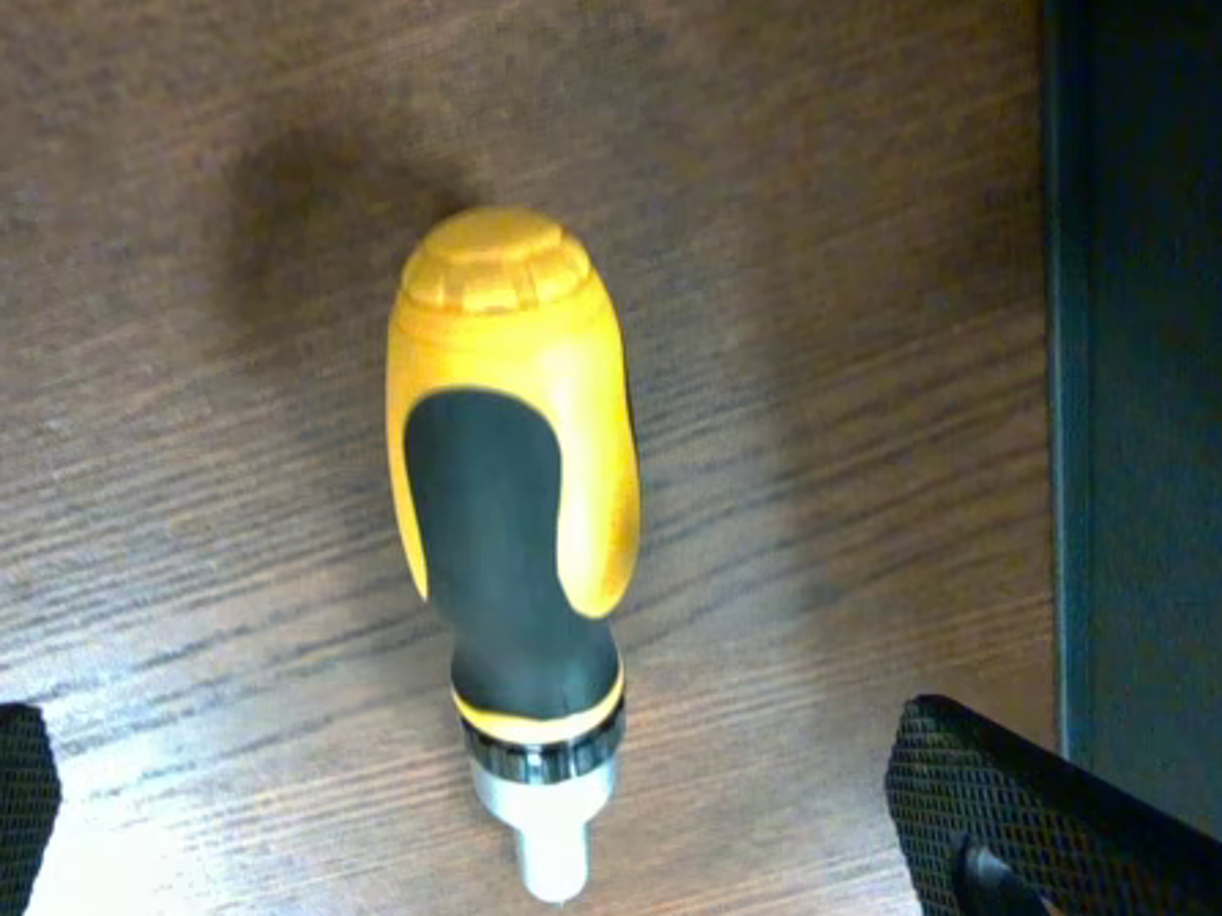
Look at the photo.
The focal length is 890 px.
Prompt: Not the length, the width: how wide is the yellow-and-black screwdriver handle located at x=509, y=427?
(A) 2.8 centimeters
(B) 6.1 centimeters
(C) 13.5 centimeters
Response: A

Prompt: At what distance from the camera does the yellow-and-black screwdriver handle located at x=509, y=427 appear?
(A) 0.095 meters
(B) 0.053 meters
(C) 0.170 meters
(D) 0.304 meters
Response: A

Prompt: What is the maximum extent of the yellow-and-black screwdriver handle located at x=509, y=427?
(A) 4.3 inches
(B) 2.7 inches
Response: B

